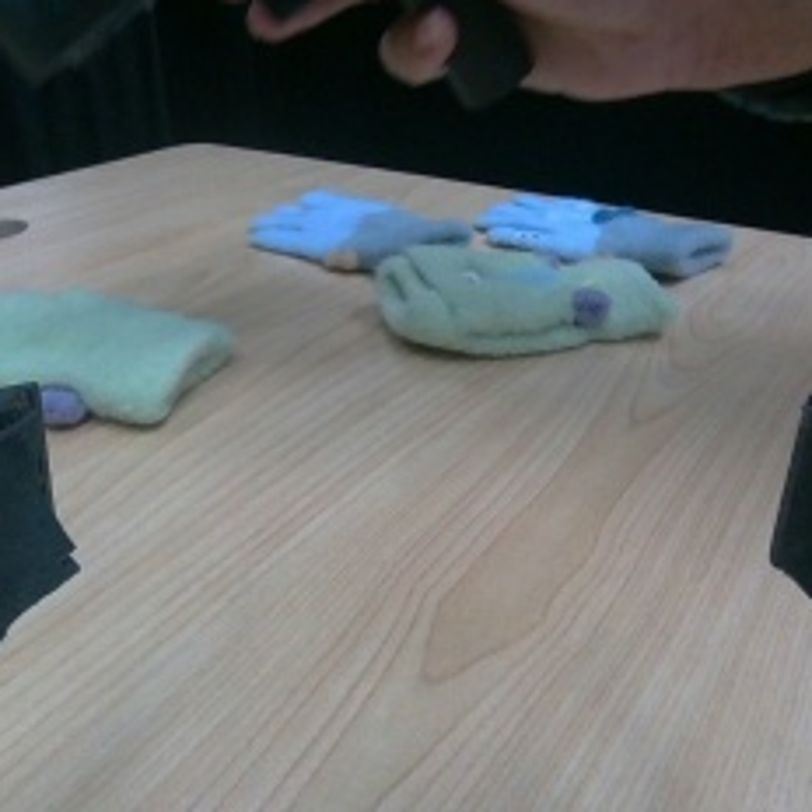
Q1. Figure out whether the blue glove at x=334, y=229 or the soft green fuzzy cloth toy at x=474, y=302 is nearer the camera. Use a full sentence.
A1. Comparing the soft green fuzzy cloth toy at x=474, y=302 and the blue glove at x=334, y=229, the smaller distance from the camera belongs to the soft green fuzzy cloth toy.

